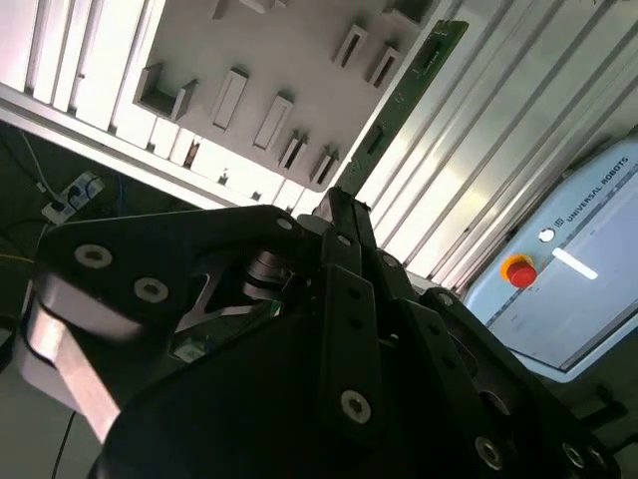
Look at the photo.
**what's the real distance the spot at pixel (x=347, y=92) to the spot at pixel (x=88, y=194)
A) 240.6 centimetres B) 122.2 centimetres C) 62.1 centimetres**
B

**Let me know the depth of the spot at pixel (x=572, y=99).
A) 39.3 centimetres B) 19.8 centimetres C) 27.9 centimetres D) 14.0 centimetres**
A

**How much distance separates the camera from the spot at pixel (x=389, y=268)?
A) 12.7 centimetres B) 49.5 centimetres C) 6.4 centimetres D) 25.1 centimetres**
A

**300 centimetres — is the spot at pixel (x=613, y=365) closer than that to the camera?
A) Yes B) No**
A

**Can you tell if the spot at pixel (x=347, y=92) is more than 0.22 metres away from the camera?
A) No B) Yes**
B

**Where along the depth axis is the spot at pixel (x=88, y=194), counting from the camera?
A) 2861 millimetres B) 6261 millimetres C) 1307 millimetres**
C

